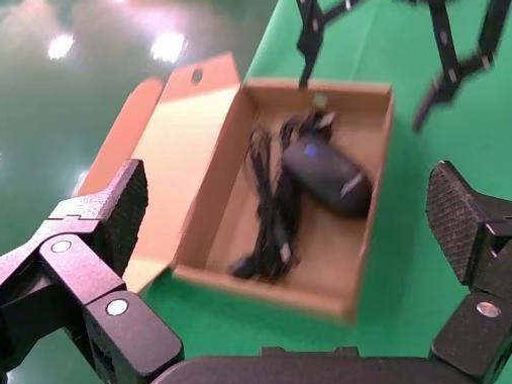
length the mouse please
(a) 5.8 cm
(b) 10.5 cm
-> b
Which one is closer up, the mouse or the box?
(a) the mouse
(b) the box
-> a
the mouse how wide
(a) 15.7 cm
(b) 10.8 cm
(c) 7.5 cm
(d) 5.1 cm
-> d
